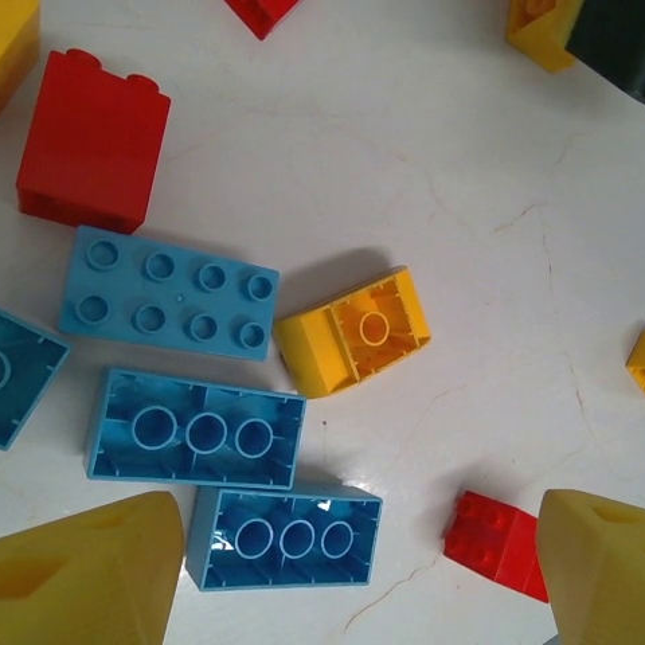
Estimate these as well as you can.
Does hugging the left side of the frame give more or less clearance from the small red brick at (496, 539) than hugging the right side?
More.
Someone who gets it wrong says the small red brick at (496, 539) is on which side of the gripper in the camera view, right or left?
Left.
